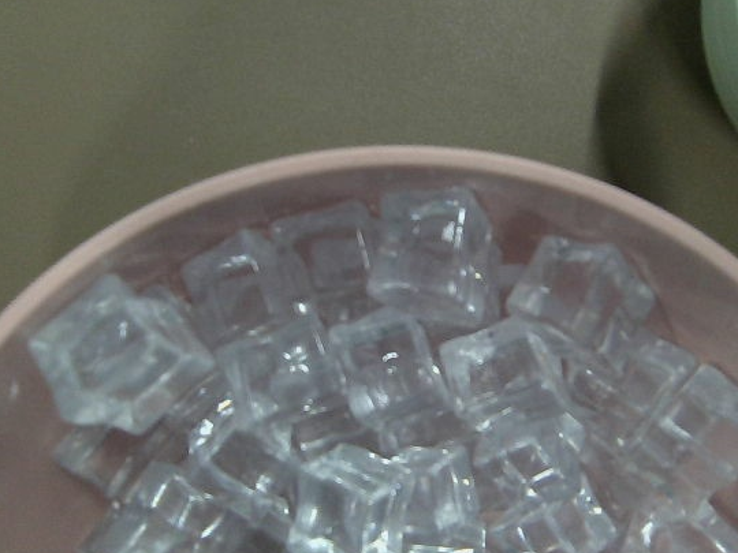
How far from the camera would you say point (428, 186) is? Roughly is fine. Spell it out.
twelve centimetres
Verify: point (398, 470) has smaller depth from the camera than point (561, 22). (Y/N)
Y
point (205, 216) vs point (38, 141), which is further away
point (38, 141)
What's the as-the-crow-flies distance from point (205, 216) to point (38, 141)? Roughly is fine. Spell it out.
twelve centimetres
